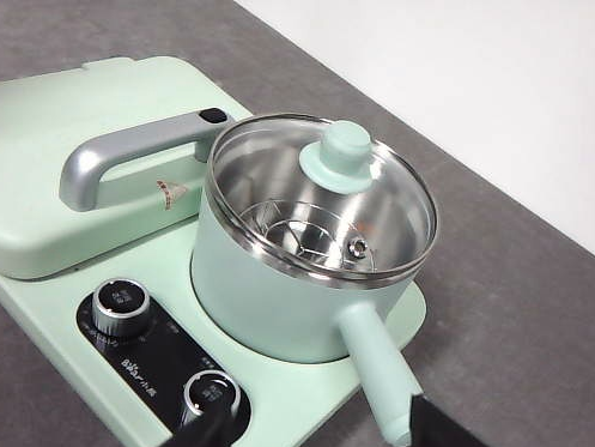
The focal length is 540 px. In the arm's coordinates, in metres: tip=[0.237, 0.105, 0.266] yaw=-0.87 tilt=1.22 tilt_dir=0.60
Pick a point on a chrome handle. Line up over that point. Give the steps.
Chrome handle: at (114, 149)
Going straight down, the gripper lands: below the picture
Offset right in the picture ≈ -0.110 m
Offset up in the picture ≈ 0.242 m
Picture right, in the arm's axes = (cos(yaw), sin(yaw)) = (cos(-0.87), sin(-0.87)) = (0.645, -0.764)
Picture up, in the arm's axes = (-sin(yaw), cos(yaw)) = (0.764, 0.645)
Move = offset right × picture right + offset up × picture up = -0.110 × (0.645, -0.764) + 0.242 × (0.764, 0.645) = (0.114, 0.240) m
Goal = tip + move = (0.237, 0.105) + (0.114, 0.240) = (0.351, 0.345) m
Distance to move = √(0.114² + 0.240²) = 0.266 m
Lined up already (within 0.02 m)? 0.266 ≥ 0.02, so no
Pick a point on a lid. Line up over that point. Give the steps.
Lid: at (370, 224)
Going straight down, the gripper lands: below the picture
Offset right in the picture ≈ 0.068 m
Offset up in the picture ≈ 0.251 m
Picture right, in the arm's axes = (cos(yaw), sin(yaw)) = (cos(-0.87), sin(-0.87)) = (0.645, -0.764)
Picture up, in the arm's axes = (-sin(yaw), cos(yaw)) = (0.764, 0.645)
Move = offset right × picture right + offset up × picture up = 0.068 × (0.645, -0.764) + 0.251 × (0.764, 0.645) = (0.236, 0.110) m
Goal = tip + move = (0.237, 0.105) + (0.236, 0.110) = (0.473, 0.215) m
Distance to move = √(0.236² + 0.110²) = 0.260 m
Lined up already (within 0.02 m)? 0.260 ≥ 0.02, so no
